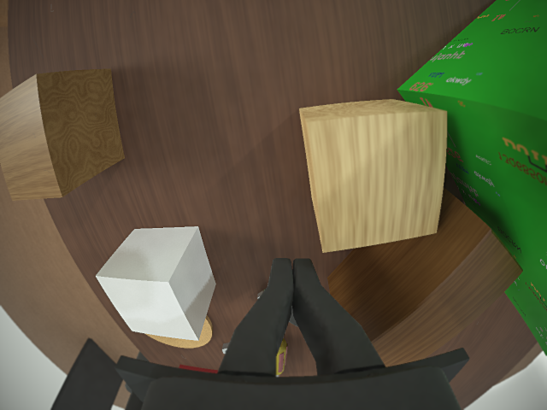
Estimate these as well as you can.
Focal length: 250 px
<question>Check whether the spot at [165, 232] sits less than 20 cm away from the jaw tips.</question>
<answer>yes</answer>
<question>In the gripper's own coordinates, how far up or down is the cube at [374, 170] from its approach axis?</question>
<answer>5.8 cm up</answer>
<question>Which would be closer to the fingertips, the block at [58, 132] or the cube at [161, 282]?</question>
<answer>the cube</answer>
<question>If I want the fingers aimed exactly at the spot at [241, 176], how do I shift them without going forward?</question>
<answer>2.5 cm to the left, 4.1 cm up</answer>
<question>You're trying to reach the cube at [374, 170]. Move left or right?</question>
<answer>right</answer>
